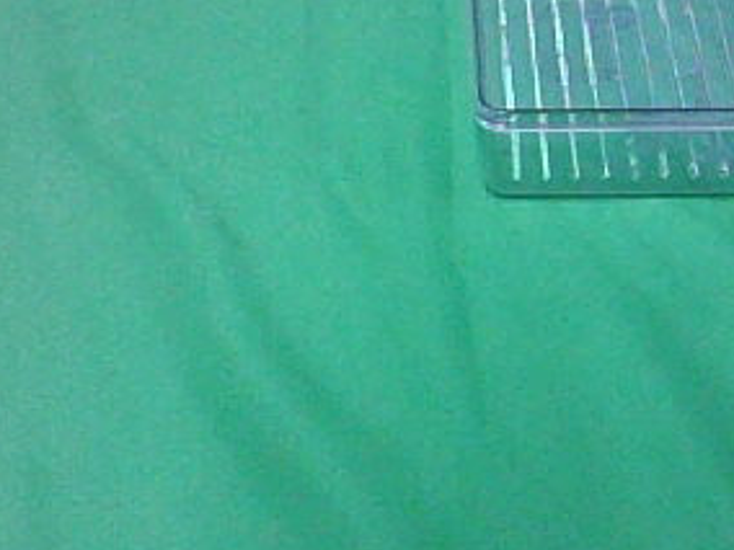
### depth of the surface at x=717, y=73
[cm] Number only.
48.9

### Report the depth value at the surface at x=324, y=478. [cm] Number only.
39.3

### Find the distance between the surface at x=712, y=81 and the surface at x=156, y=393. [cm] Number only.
24.2

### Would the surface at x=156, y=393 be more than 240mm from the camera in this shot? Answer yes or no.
Yes

